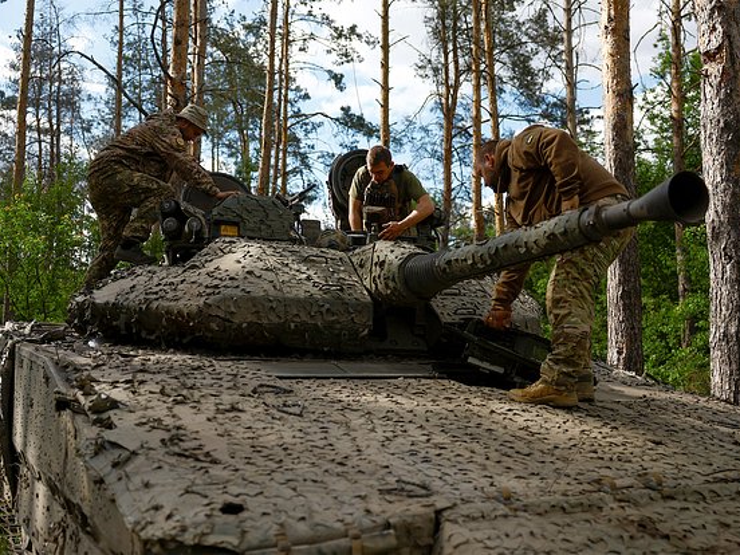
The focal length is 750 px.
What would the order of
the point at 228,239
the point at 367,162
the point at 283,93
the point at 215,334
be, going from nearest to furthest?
1. the point at 215,334
2. the point at 228,239
3. the point at 367,162
4. the point at 283,93

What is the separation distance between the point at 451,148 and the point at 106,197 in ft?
47.1

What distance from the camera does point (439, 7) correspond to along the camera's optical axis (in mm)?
21736

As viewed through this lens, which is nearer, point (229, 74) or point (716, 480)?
point (716, 480)

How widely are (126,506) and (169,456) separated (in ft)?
0.99

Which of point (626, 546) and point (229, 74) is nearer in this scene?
point (626, 546)

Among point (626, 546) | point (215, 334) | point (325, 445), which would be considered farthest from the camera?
point (215, 334)

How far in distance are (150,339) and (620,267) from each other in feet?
25.0

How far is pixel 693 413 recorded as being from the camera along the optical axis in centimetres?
393

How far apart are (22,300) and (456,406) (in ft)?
40.2

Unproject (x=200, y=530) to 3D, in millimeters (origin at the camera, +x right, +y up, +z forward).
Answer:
(-432, -644, 1914)

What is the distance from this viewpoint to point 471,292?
4966 mm

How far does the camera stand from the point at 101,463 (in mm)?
2430

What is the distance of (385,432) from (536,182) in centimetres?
216

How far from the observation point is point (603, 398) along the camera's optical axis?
13.4ft

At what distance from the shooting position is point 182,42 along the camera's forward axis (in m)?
12.6

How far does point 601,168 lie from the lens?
421cm

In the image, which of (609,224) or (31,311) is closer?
(609,224)

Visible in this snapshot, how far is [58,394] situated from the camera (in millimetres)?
3125

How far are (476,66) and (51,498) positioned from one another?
17.6m

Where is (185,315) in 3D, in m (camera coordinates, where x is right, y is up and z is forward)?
(-1.01, -0.21, 4.11)

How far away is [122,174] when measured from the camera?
632cm

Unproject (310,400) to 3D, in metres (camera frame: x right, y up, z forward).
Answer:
(-0.26, -0.53, 3.22)
